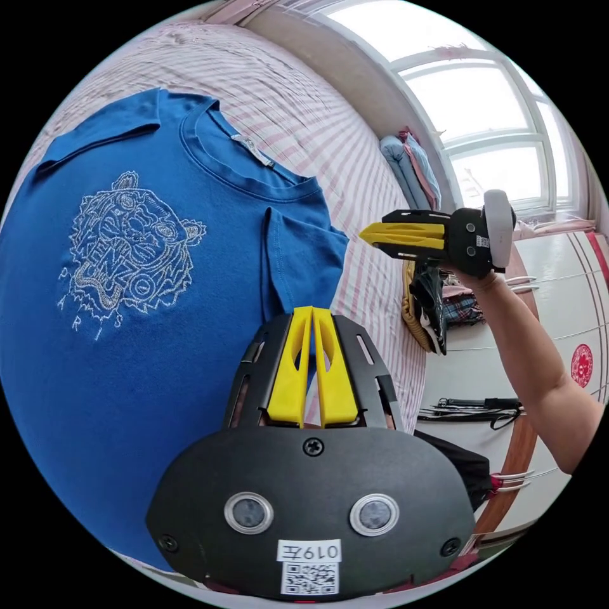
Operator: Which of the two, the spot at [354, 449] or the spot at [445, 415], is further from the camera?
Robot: The spot at [445, 415].
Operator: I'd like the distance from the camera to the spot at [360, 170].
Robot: 51.1cm.
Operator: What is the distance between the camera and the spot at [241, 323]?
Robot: 19.1cm.
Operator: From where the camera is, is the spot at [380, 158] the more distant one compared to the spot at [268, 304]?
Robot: Yes.
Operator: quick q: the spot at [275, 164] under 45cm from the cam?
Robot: Yes.
